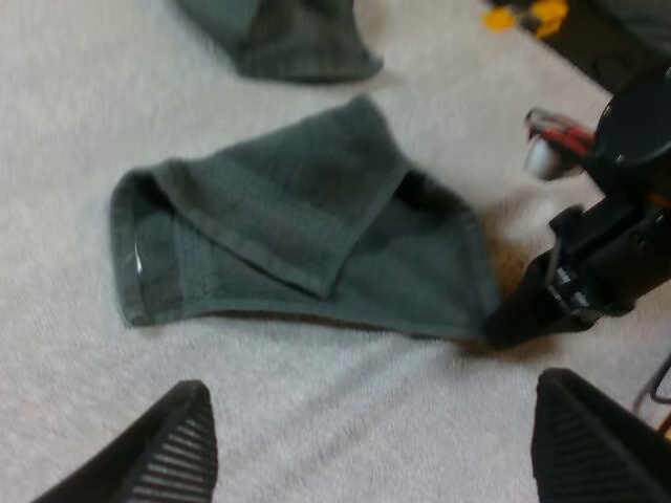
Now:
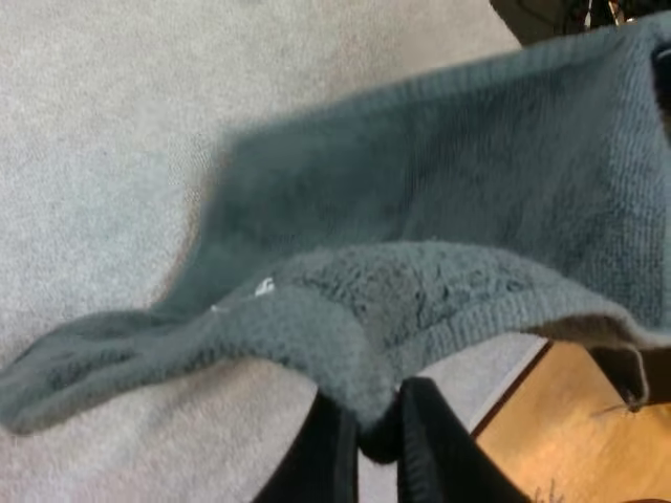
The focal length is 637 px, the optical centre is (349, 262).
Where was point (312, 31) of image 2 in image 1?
[412, 109]
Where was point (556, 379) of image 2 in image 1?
out of view
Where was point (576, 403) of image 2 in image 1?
out of view
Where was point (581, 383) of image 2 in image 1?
out of view
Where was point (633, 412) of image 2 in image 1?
out of view
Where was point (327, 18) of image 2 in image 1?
[424, 97]
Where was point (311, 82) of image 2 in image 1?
[416, 148]
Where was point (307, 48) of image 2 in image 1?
[409, 122]
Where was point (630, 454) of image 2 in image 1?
out of view
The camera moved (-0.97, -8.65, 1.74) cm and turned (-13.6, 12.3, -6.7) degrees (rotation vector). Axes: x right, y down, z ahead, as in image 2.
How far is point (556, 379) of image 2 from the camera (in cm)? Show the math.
Match in image 1: out of view, so can't triangulate
Depth ≈ 52.4 cm
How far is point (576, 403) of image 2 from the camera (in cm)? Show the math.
Match in image 1: out of view, so can't triangulate
Depth ≈ 52.5 cm
